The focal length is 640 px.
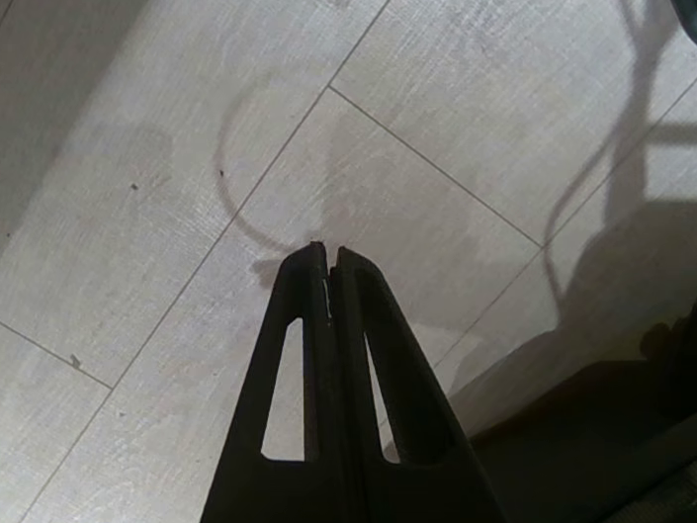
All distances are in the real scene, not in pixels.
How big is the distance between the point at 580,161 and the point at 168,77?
0.911ft

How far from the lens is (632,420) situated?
0.46m

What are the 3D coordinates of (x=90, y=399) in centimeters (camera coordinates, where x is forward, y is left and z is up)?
(47.9, 20.2, -10.8)

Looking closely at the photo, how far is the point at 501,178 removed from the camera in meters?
0.45

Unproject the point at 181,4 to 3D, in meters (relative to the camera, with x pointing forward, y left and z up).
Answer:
(0.393, 0.104, 0.158)

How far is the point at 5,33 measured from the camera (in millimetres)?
386

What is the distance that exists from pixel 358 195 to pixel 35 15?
0.23m

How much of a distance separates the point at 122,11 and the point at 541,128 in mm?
278

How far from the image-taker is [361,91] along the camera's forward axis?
16.70 inches

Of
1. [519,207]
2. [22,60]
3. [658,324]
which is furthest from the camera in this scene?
[658,324]

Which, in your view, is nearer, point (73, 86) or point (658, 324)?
point (73, 86)

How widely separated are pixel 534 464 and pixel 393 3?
1.042 ft

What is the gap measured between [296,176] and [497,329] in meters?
0.19

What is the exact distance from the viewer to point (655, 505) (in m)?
0.31

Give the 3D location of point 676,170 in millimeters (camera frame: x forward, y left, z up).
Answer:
(464, -217, 61)

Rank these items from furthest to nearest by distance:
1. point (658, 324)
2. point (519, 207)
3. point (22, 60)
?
point (658, 324) → point (519, 207) → point (22, 60)

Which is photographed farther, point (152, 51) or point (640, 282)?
point (640, 282)

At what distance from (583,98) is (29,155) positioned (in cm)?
36.6

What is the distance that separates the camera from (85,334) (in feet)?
1.51

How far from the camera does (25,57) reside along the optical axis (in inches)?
15.44

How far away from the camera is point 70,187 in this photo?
42.3 cm

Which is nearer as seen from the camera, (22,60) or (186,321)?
(22,60)

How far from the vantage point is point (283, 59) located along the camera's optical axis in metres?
0.41
